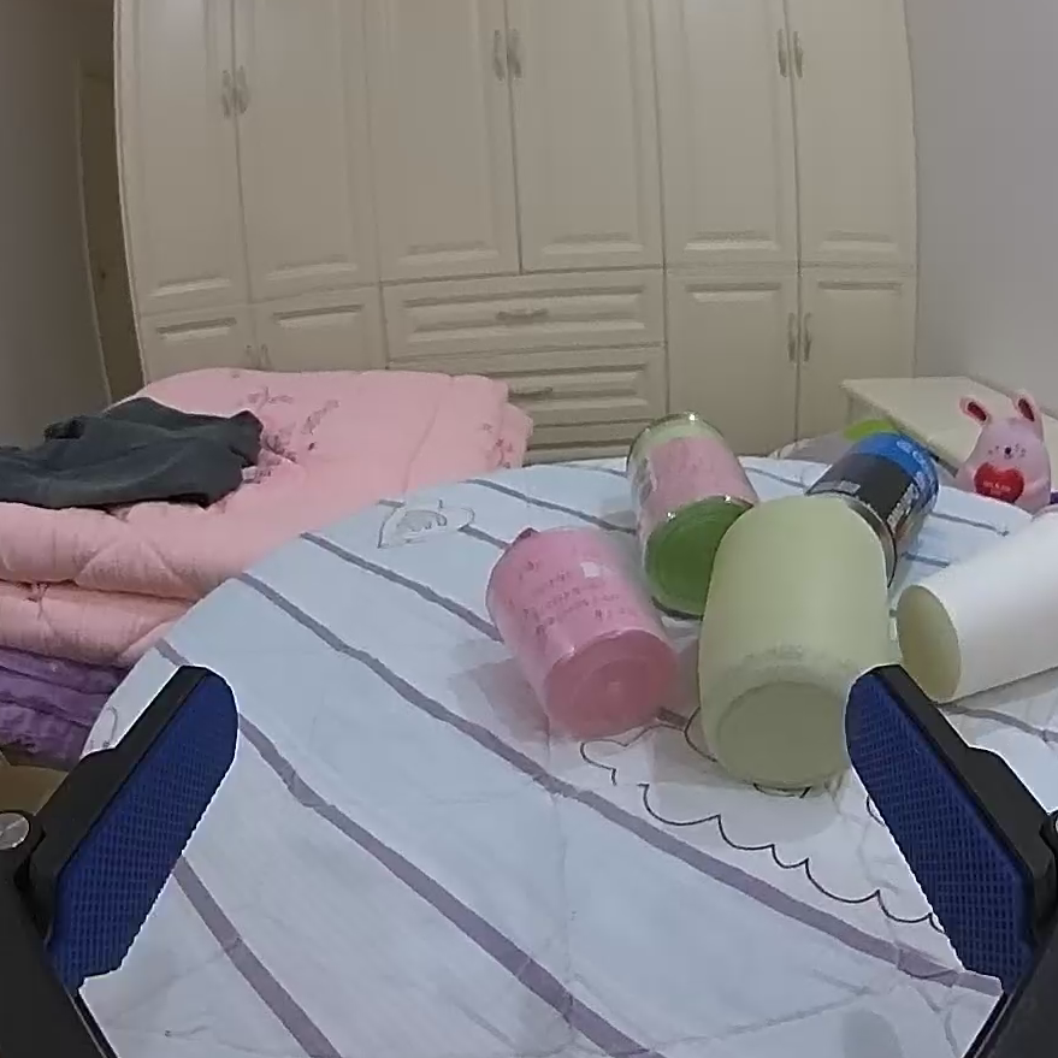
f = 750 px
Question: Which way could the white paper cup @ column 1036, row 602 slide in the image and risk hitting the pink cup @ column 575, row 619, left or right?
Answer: left

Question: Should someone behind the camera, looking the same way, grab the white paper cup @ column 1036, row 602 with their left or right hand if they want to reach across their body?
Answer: left

